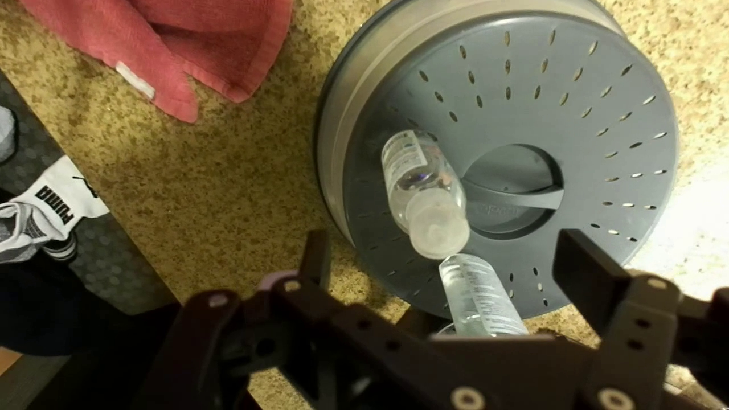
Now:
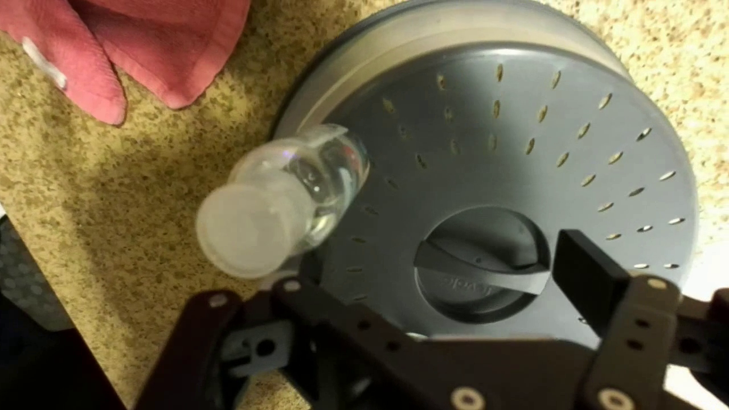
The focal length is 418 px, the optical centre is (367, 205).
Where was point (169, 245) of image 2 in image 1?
[243, 217]
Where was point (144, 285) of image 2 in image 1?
[227, 254]
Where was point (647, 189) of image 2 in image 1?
[634, 112]
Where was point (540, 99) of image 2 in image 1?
[541, 54]
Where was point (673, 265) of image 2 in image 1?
[663, 171]
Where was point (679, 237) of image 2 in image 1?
[663, 148]
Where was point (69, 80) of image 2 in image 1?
[157, 91]
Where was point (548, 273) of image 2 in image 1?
[562, 192]
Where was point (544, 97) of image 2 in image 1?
[544, 52]
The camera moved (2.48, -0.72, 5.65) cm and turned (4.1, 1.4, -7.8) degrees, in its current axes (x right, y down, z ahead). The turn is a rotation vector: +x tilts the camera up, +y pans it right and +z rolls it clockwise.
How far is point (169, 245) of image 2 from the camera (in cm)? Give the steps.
In image 1: (243, 217)
Lens distortion: small
Corrected for the turn = (243, 217) rotated by (-4.1, -1.4, 7.8) degrees = (229, 229)
Disparity in x = 229 - 169 = 60 px
Pixels from centre = 229 - 367 = -138 px
Depth = (focal length · move right - pixels from centre · move ahead) / disparity = (418 · 2.48 - (-138) · 5.65) / 60 = (1036.64 - (-779.7)) / 60 = 1816.34 / 60 = 30.3 cm
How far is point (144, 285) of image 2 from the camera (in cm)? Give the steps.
In image 1: (227, 254)
Lens distortion: small
Corrected for the turn = (227, 254) rotated by (-4.1, -1.4, 7.8) degrees = (207, 264)
Disparity in x = 207 - 144 = 63 px
Pixels from centre = 207 - 367 = -160 px
Depth = (focal length · move right - pixels from centre · move ahead) / disparity = (418 · 2.48 - (-160) · 5.65) / 63 = (1036.64 - (-904)) / 63 = 1940.64 / 63 = 30.8 cm
